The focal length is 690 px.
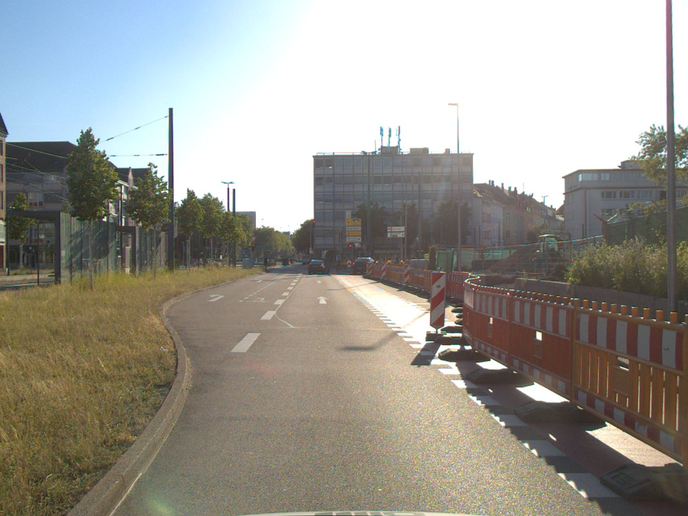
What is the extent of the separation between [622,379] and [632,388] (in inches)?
6.8

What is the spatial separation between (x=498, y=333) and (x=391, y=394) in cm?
249

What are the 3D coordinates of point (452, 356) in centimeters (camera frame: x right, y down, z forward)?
(171, 148, 1100)

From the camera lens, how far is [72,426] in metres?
5.76

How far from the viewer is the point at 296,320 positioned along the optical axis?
17.6m

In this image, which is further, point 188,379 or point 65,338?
point 65,338

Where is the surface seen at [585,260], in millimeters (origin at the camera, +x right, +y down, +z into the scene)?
(7467, 86, 21556)

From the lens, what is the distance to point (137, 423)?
6.01 metres

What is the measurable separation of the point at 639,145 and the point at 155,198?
130 feet

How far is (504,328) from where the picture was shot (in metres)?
9.44

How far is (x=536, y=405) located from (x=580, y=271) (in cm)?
1601

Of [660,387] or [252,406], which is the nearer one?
[660,387]

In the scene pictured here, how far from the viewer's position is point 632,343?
18.7 feet

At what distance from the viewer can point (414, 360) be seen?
428 inches

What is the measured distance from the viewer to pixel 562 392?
7.22 metres

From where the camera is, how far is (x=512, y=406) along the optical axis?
731 cm

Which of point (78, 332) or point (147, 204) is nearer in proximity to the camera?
point (78, 332)

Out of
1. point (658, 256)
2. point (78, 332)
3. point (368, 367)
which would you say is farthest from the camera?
point (658, 256)

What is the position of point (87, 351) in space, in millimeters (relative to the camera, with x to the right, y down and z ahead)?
(-3683, 1271, 9905)

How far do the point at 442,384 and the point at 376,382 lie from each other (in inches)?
32.9

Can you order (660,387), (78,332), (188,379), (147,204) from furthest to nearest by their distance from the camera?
(147,204) → (78,332) → (188,379) → (660,387)

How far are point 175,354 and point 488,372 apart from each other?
4.50 m

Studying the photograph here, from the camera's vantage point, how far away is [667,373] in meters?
5.19
